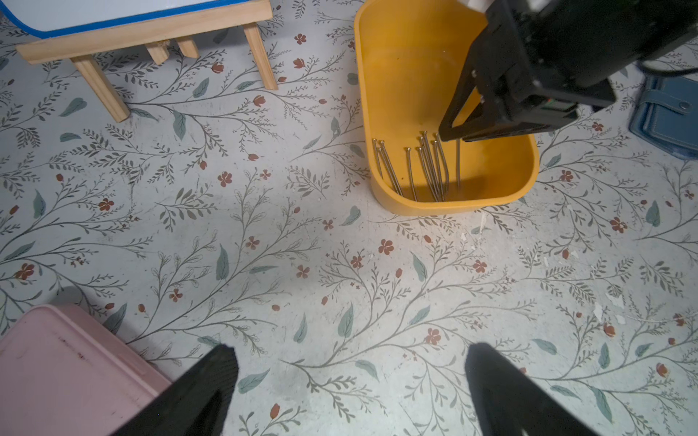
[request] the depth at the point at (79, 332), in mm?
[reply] 211 millimetres
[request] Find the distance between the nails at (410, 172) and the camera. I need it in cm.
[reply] 29.0 centimetres
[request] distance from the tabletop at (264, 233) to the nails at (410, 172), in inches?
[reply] 7.1 inches
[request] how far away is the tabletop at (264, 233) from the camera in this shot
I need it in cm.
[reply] 26.7 centimetres
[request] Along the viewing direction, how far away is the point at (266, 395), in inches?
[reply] 9.0 inches
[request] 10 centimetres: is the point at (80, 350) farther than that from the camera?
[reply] yes
